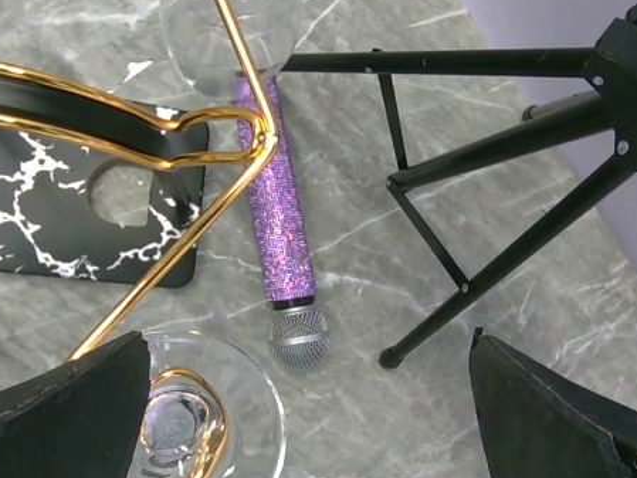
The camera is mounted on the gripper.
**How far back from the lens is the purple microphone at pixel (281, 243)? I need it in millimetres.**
446 millimeters

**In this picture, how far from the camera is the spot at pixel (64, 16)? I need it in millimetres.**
441 millimeters

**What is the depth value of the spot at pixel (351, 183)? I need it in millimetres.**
503 millimeters

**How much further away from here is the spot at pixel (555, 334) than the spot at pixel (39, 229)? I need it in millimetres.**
150 millimeters

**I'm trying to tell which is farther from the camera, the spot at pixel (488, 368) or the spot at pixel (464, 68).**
the spot at pixel (464, 68)

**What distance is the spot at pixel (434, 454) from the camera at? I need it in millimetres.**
517 millimeters

